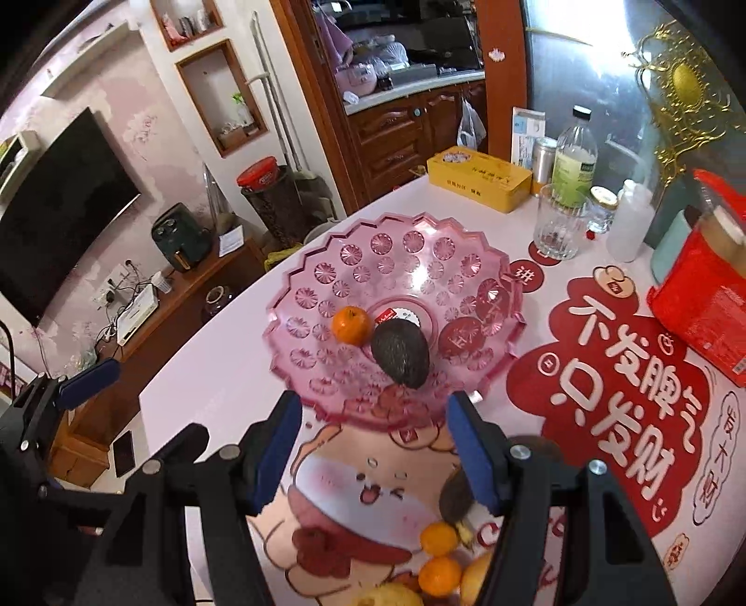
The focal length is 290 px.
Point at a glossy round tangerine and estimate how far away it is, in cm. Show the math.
Position in the image: (351, 325)
Endpoints: (346, 344), (357, 306)
Span in the image = sqrt((357 - 346)**2 + (344 - 306)**2) = 40 px
Real span ~ 4.4 cm
Depth = focal length * real span / span in the image = 290 * 4.4 / 40 = 31.9 cm
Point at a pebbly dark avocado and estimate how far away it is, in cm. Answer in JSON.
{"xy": [401, 357], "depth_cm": 26.3}
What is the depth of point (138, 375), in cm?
111.3
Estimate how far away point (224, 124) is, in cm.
105.1
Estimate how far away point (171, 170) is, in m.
1.036
